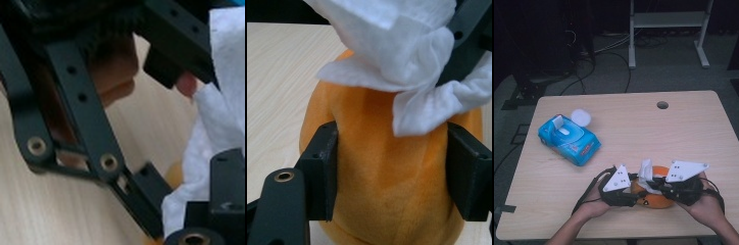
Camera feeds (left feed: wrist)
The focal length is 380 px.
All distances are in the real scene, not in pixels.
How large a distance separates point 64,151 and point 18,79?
0.027 metres

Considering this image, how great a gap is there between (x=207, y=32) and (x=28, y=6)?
63mm

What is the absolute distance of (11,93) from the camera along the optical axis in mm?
136

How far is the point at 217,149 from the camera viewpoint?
9.9 cm

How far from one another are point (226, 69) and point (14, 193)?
0.190 metres

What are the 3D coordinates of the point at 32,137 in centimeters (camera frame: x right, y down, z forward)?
(-2.8, 0.5, 13.3)

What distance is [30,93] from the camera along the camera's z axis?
0.137 m

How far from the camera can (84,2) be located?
0.476 feet

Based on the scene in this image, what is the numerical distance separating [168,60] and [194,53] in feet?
0.124

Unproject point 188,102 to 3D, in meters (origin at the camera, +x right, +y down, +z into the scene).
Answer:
(0.052, -0.016, 0.298)

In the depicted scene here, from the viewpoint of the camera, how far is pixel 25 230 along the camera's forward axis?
0.238m

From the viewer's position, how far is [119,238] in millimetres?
227

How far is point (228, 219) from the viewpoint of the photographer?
0.068 metres

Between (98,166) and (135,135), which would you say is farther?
(135,135)

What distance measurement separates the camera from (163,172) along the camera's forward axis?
0.841 feet

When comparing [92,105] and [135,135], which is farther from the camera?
[135,135]

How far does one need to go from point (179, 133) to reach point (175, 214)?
18.2 centimetres

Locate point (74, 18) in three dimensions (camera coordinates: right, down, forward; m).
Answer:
(-0.016, -0.037, 0.145)

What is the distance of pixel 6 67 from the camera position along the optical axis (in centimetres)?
13.7

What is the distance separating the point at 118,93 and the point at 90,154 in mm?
77
